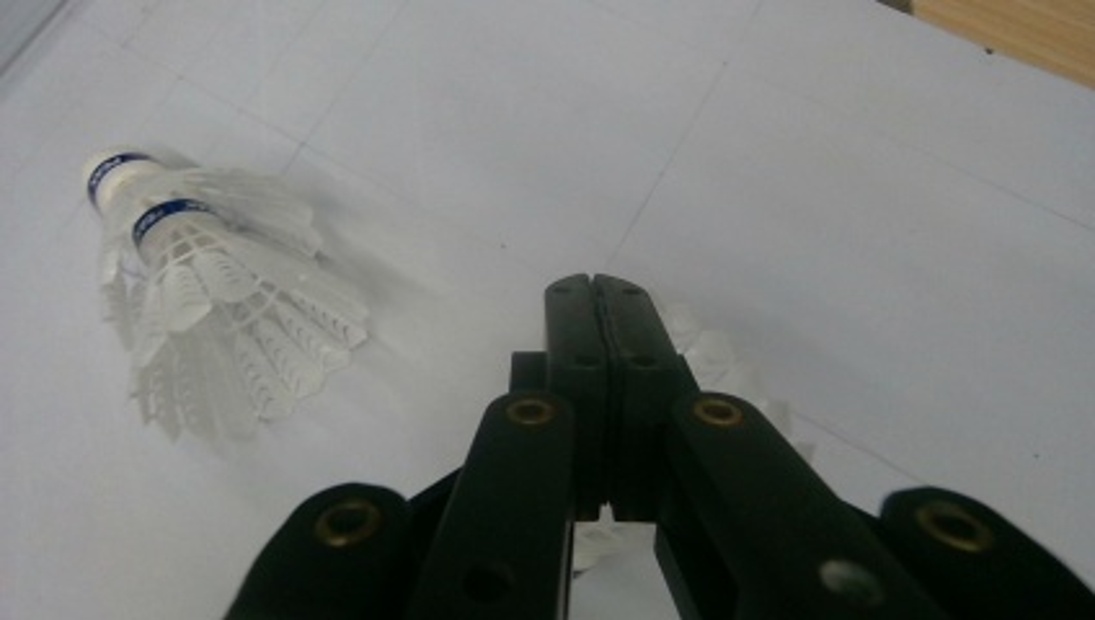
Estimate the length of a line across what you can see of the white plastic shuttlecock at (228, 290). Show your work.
True span ~ 8.5 cm
Edges: (188, 170), (271, 417)
Span in the image = sqrt((271 - 188)**2 + (417 - 170)**2) = 261 px
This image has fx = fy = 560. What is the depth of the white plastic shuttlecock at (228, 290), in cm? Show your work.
Depth = focal length * true span / span in the image = 560 * 8.5 / 261 = 18.2 cm
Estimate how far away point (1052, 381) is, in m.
0.176
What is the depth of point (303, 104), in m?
0.209
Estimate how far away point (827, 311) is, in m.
0.183
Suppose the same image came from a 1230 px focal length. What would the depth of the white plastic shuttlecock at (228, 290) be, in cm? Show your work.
Depth = focal length * true span / span in the image = 1230 * 8.5 / 261 = 40.1 cm
